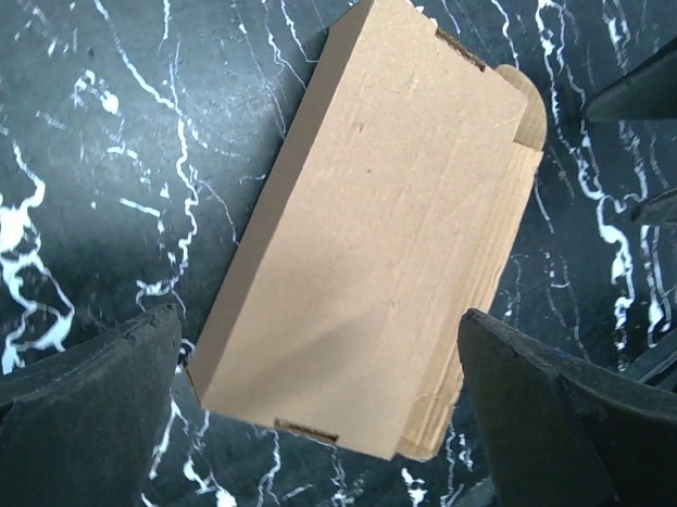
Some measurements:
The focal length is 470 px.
what is distance of point (x=193, y=135) to the camera
Answer in cm. Answer in a sentence.
I'd estimate 21 cm.
What is the depth value of point (x=72, y=240)? Answer in cm. Tell me briefly.
Close to 19 cm.
Going by depth from the camera, is point (x=534, y=407) the nearer one relative to point (x=64, y=80)? True or false?
True
Estimate the distance between the camera and point (x=342, y=309). Answer in cm. Answer in a sentence.
It's roughly 19 cm from the lens.
Give me the depth of point (x=229, y=409). Answer in cm. Tell me briefly.
Approximately 17 cm.
In three-dimensional space, how far apart are point (x=342, y=309) and point (x=229, y=409)? Answer in cm. Answer in a sentence.
They're about 6 cm apart.
Estimate depth: point (x=354, y=439). Answer in cm. Answer in a sentence.
Its depth is about 20 cm.
Say how far point (x=72, y=240) is from point (x=193, y=135). Answer in cm. Tell me briefly.
Estimated: 7 cm.
